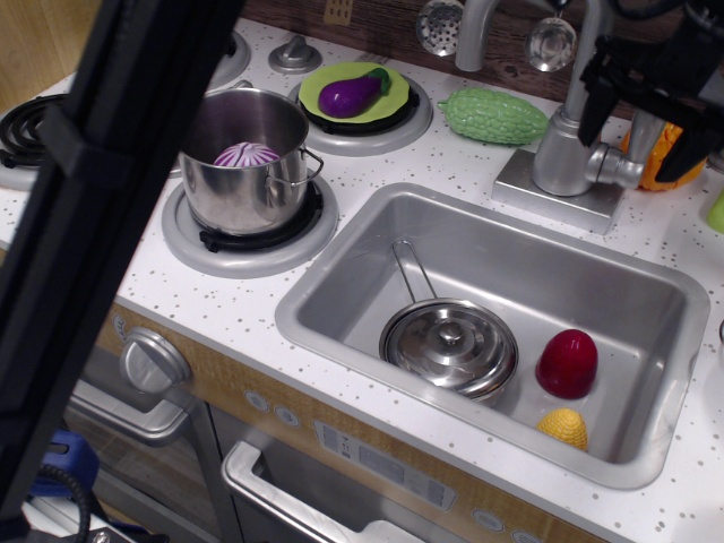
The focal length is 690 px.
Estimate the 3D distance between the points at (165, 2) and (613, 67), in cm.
35.1
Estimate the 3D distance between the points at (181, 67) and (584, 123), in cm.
35.4
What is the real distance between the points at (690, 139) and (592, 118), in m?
0.06
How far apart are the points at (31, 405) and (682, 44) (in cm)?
37.0
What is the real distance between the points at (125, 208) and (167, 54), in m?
0.04
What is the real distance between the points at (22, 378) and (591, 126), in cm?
38.1
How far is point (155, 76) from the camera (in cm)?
14.9
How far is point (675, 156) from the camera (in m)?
0.44
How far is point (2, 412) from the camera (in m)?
0.17
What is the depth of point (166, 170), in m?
0.16
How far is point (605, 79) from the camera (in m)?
0.42
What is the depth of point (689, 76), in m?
0.39
